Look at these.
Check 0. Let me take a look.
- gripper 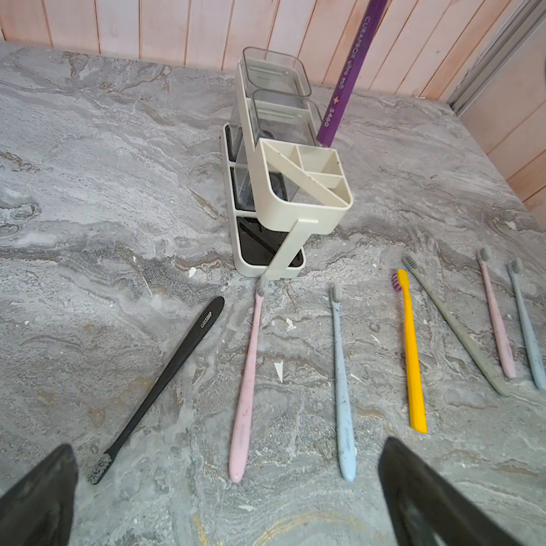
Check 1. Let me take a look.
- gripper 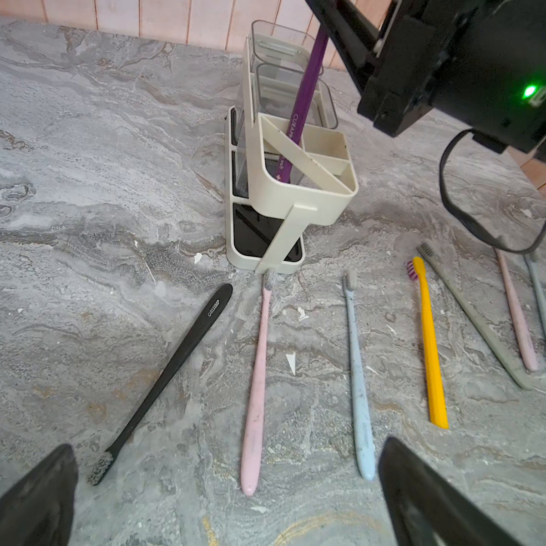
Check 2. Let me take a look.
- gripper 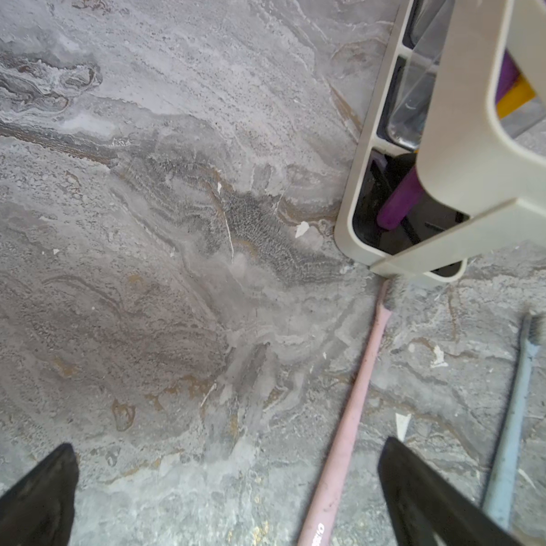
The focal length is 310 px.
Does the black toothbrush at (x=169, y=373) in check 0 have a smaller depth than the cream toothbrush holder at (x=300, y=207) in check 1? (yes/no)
no
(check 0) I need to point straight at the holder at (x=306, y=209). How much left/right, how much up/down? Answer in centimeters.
right: 6.6 centimeters, then up: 2.1 centimeters
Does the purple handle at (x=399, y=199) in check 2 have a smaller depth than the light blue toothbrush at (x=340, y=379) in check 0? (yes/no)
yes
